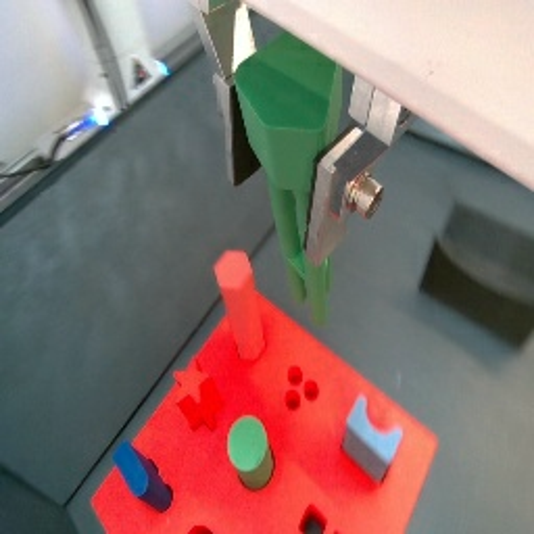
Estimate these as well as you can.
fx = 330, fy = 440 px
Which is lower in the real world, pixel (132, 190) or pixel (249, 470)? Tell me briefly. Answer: Pixel (249, 470) is lower.
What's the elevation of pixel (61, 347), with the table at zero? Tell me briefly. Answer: Its height is 7.8 centimeters.
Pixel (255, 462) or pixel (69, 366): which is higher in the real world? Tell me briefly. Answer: Pixel (255, 462) is higher.
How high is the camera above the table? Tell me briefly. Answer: The camera is at 36.8 centimeters.
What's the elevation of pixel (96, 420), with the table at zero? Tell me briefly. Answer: It's 2.3 centimeters up.
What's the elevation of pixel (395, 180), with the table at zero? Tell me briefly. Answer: It's 0.0 centimeters up.
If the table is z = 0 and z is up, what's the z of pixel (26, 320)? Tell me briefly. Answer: It's 10.8 centimeters up.
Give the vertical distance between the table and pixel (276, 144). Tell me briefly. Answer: Its height is 29.3 centimeters.
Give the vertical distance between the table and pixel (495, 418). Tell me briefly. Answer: It's 0.0 centimeters up.
